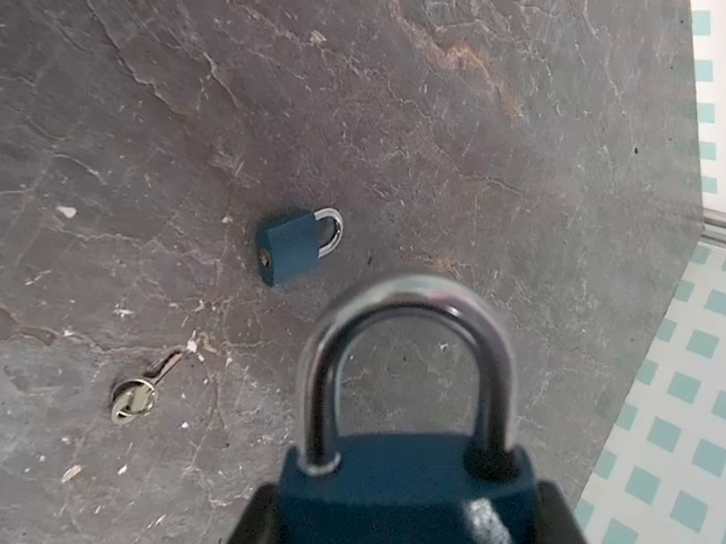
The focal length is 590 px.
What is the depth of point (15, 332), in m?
0.183
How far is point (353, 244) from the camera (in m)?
0.286
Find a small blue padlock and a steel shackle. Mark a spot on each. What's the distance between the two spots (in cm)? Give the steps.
Small blue padlock: at (406, 519), depth ≈ 8.2 cm
Steel shackle: at (429, 297), depth ≈ 8.1 cm
Offset across the image ≈ 2.9 cm
Depth offset = 8.2 - 8.1 = 0.1 cm
Distance = √(offset across the image² + depth offset²) = √(2.9² + 0.1²) = 2.9 cm
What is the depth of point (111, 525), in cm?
22.1
